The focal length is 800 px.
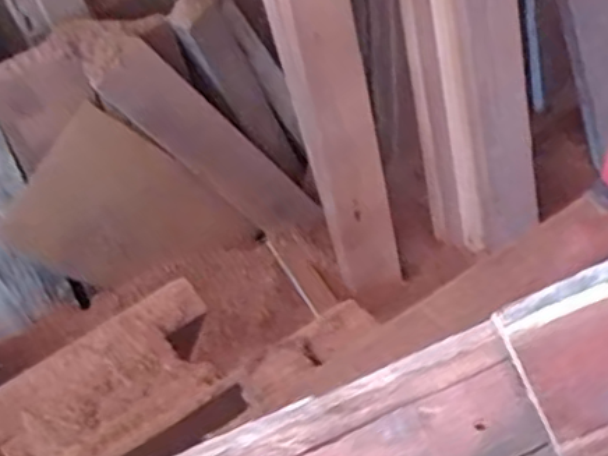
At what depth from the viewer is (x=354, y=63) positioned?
1.431 metres

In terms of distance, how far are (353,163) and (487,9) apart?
1.129 ft

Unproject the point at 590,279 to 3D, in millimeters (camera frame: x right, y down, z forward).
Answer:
(92, 17, 250)

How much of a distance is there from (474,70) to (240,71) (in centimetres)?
40.2

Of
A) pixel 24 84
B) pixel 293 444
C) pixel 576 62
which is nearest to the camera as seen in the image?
pixel 293 444

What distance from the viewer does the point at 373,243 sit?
1.427m

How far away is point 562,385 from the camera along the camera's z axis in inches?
9.45

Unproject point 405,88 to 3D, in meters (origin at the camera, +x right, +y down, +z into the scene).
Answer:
(0.204, -0.281, 1.602)

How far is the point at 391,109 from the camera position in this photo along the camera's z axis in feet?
5.255

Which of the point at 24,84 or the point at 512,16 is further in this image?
the point at 512,16

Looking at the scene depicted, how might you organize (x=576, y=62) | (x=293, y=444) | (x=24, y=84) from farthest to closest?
(x=576, y=62)
(x=24, y=84)
(x=293, y=444)

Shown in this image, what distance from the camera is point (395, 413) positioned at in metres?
0.256

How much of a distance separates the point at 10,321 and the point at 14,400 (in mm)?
802

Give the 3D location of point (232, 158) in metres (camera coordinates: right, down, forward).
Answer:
(-0.126, -0.124, 1.443)

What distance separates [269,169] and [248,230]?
0.120 metres

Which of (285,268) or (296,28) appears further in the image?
(285,268)

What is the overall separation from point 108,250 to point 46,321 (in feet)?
0.490

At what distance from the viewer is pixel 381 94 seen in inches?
61.87

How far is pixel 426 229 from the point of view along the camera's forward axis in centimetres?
164.1

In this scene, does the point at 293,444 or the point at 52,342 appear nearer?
the point at 293,444

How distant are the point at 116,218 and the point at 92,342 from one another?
2.635ft

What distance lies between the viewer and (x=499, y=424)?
24.8cm

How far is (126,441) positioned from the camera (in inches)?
21.03
